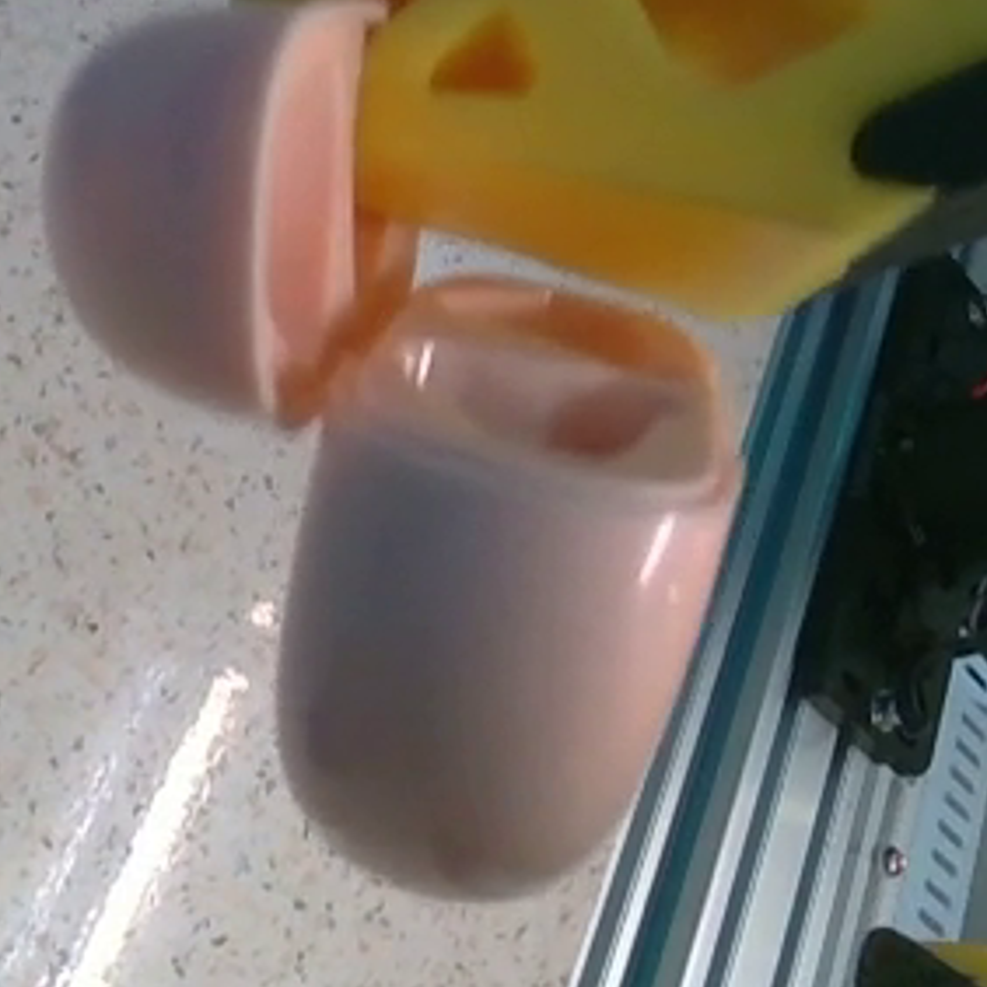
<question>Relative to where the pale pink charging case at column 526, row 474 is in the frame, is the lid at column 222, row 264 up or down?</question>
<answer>Up</answer>
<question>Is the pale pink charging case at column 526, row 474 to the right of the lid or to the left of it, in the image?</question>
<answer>Right</answer>
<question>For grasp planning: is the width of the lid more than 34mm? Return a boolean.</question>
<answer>False</answer>
